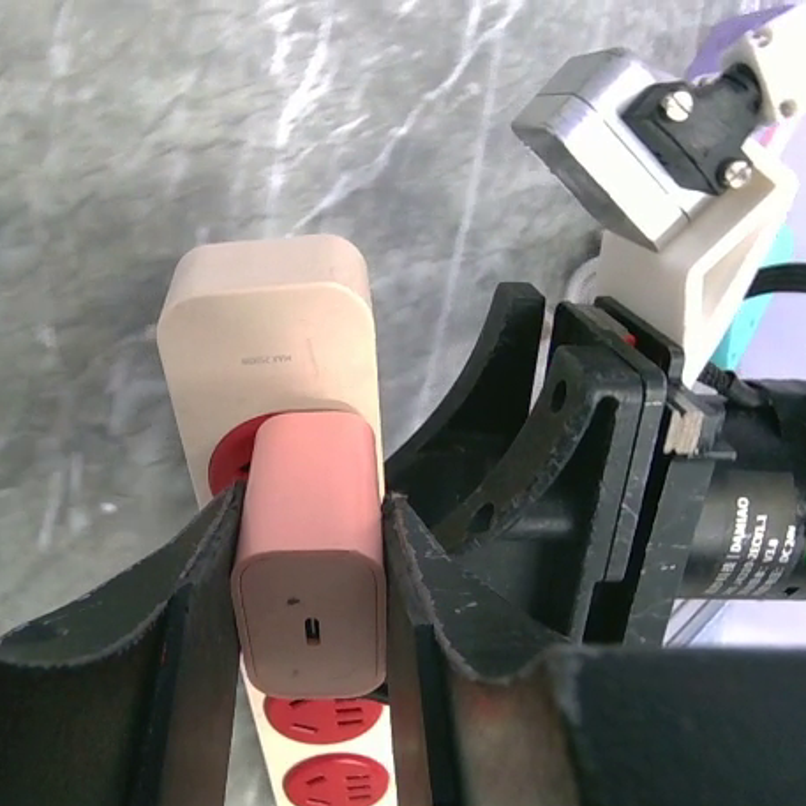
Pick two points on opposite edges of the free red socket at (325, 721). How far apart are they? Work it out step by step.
Real size ~ 3.0 cm
Edge pixels: (268, 720), (376, 722)
Size in pixels = sqrt((376 - 268)**2 + (722 - 720)**2) = 108 px
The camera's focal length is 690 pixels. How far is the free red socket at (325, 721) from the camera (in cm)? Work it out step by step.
Distance from the camera = focal length * real size / size in pixels = 690 * 3.0 / 108 = 19.2 cm
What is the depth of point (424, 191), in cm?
28.8
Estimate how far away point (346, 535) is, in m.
0.119
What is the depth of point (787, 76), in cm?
14.3
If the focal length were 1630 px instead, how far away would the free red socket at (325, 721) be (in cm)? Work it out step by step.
Distance from the camera = focal length * real size / size in pixels = 1630 * 3.0 / 108 = 45.3 cm
